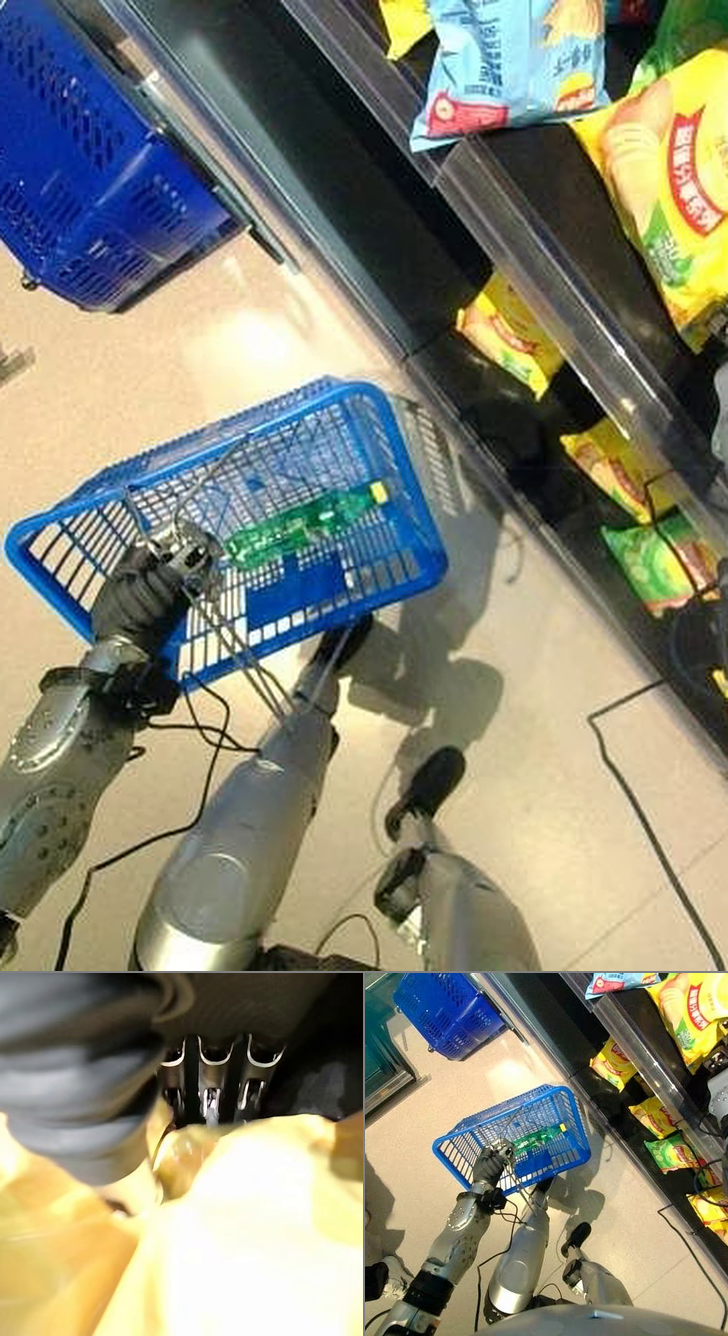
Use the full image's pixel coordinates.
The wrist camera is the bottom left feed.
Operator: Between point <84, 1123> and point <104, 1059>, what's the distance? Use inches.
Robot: 0.8 inches.
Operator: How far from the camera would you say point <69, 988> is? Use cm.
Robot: 4.3 centimeters.
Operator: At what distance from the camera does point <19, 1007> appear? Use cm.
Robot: 4.2 centimeters.
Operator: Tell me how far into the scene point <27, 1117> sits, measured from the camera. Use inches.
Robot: 2.5 inches.
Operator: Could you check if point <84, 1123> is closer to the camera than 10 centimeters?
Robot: Yes.
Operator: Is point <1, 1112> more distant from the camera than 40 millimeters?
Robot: Yes.
